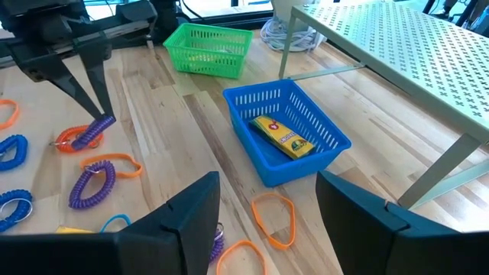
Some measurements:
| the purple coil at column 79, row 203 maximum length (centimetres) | 5.9 |
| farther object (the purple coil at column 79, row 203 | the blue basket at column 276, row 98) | blue basket |
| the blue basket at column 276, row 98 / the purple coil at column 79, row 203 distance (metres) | 0.292 |
